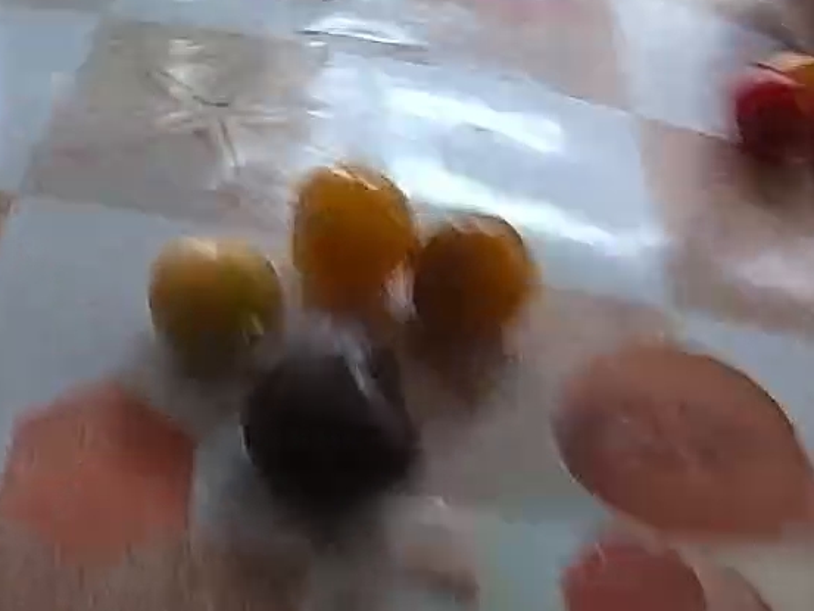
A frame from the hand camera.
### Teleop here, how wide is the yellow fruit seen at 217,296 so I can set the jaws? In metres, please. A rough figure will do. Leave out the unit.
0.02

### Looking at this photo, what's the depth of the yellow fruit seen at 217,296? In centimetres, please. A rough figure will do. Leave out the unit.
14

